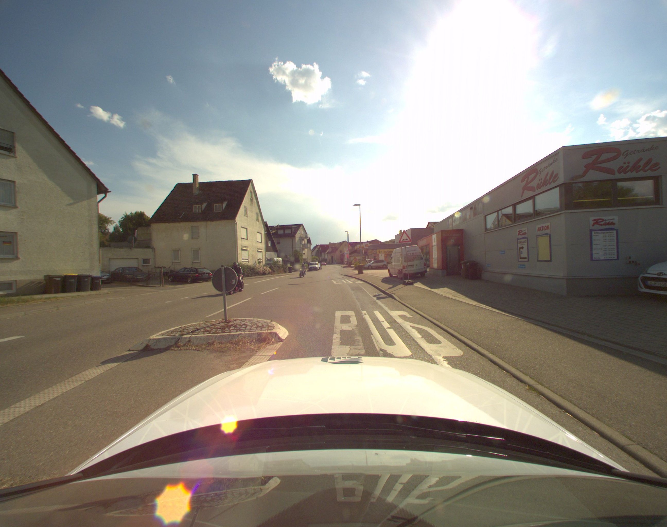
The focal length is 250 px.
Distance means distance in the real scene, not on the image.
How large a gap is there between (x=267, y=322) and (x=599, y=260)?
33.3 ft

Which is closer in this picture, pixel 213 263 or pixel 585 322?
pixel 585 322

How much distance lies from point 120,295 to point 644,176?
2132 cm

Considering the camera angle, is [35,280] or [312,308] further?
[35,280]

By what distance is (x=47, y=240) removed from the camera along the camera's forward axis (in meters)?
14.3

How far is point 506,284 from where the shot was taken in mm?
11076

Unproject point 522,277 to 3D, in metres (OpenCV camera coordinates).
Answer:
(7.58, 0.63, 10.28)

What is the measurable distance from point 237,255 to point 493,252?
25402 millimetres

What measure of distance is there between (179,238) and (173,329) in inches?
1121

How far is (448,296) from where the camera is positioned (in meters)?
9.70

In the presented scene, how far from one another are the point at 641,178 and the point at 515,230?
376cm

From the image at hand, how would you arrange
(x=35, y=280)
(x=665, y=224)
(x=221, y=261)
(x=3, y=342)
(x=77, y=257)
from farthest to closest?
(x=221, y=261)
(x=77, y=257)
(x=35, y=280)
(x=665, y=224)
(x=3, y=342)

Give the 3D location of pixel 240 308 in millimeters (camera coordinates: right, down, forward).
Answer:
(-3432, 1606, 8789)

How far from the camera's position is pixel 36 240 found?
1391 cm

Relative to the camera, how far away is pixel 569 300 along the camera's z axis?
282 inches

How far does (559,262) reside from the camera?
326 inches

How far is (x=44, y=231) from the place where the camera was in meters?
14.2

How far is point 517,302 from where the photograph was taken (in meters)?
7.84

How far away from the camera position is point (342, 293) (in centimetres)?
1268

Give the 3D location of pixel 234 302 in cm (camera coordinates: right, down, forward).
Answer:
(-427, 163, 1023)

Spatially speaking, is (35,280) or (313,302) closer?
(313,302)

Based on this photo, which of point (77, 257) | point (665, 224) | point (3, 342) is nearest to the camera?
point (3, 342)

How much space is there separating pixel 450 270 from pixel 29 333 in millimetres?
18971
